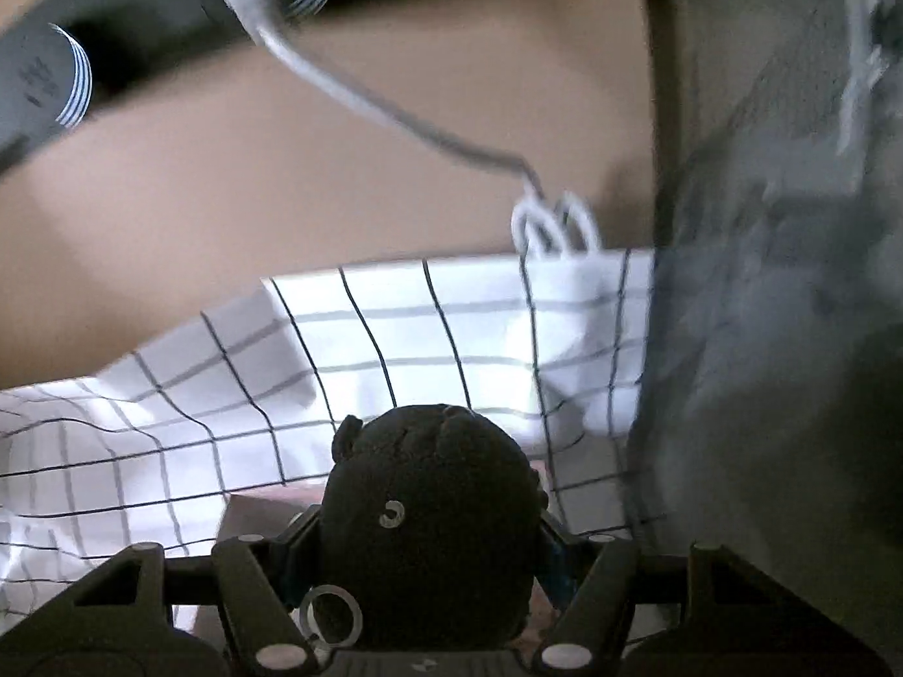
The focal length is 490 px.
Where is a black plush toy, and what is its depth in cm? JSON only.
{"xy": [428, 534], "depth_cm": 10.3}
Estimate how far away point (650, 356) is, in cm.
21.3
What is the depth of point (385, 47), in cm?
18.0
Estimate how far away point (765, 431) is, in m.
0.146
